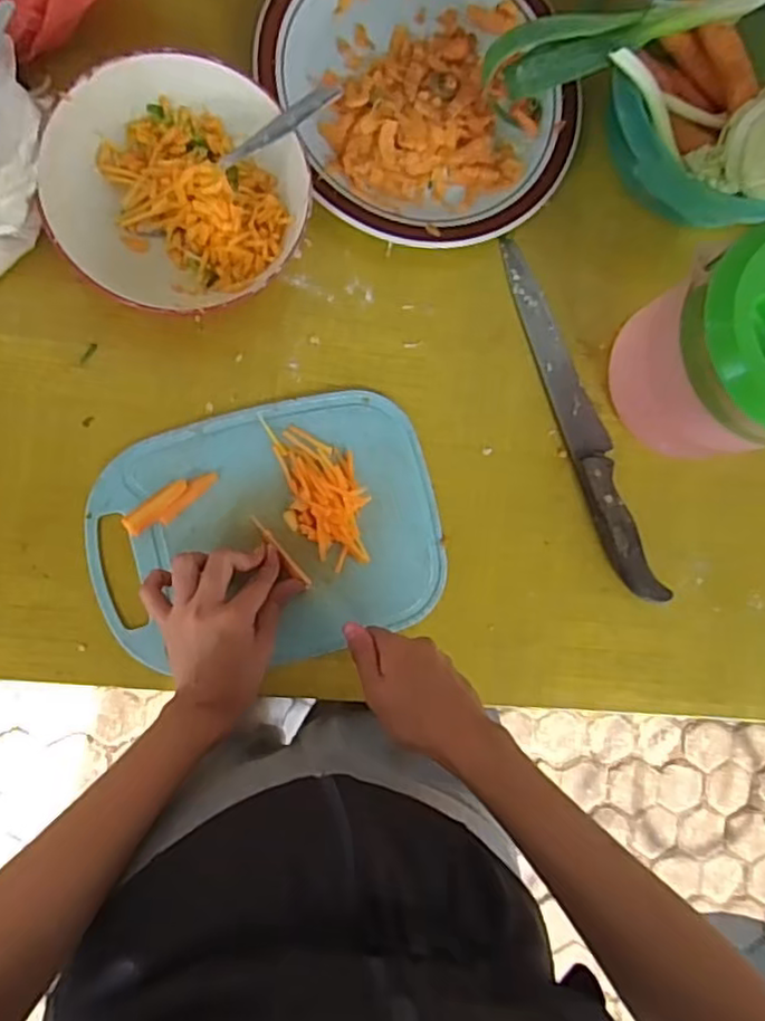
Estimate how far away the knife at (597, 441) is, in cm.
56.7
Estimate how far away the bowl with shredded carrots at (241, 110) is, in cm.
50.2
